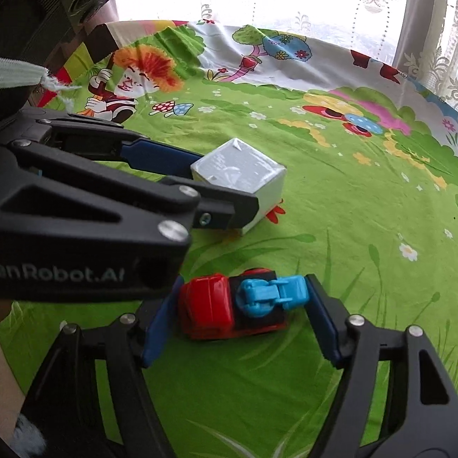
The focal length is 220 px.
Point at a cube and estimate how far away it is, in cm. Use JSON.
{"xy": [240, 180], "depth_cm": 11.7}
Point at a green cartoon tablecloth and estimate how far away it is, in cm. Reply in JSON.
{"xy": [363, 226], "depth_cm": 14.6}
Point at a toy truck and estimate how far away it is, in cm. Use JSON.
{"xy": [236, 307], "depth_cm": 8.7}
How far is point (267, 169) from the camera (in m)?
0.12
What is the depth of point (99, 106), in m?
0.22
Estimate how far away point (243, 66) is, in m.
0.32
